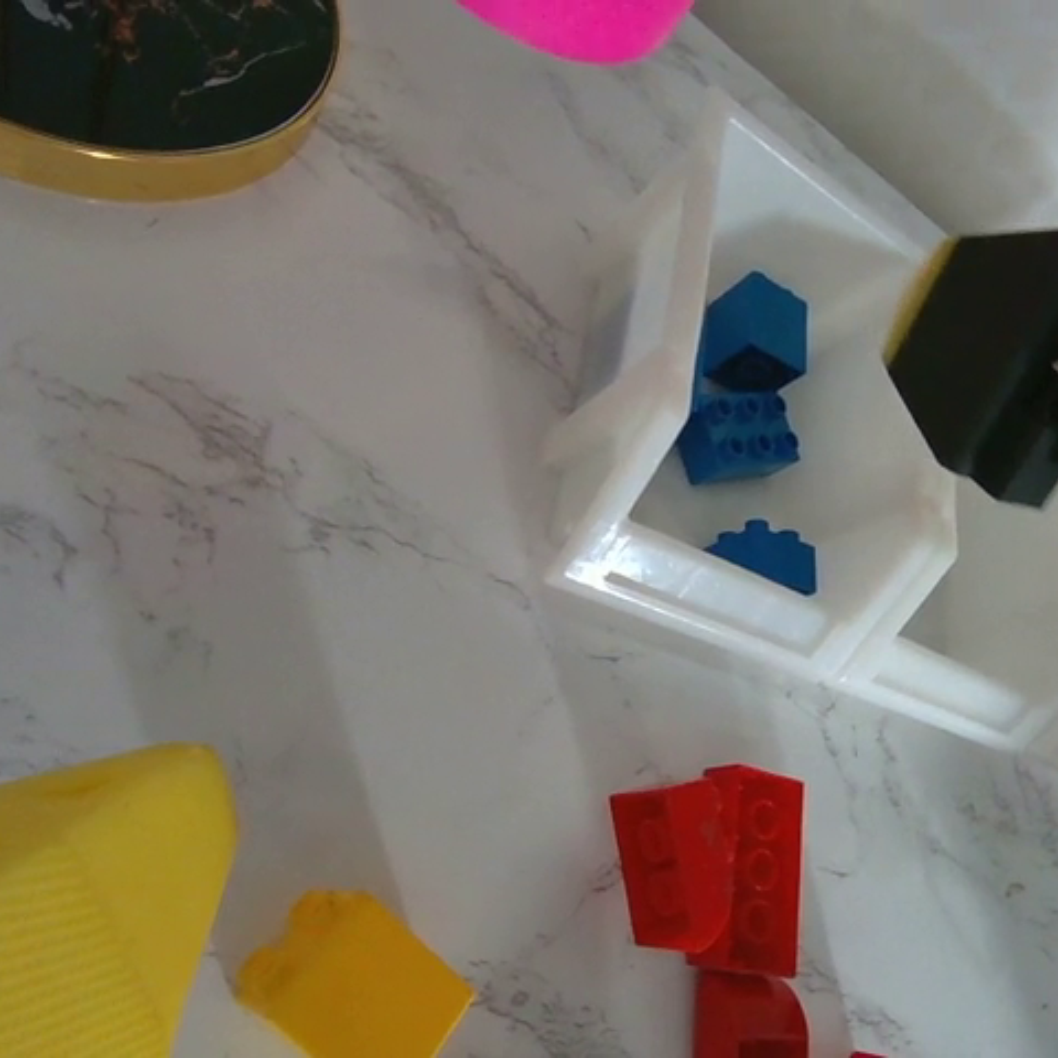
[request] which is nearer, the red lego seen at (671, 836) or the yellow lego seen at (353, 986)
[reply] yellow lego
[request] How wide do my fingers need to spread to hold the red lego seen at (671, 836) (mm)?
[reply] 36
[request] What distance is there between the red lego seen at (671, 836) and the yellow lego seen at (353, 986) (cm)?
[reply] 10.2
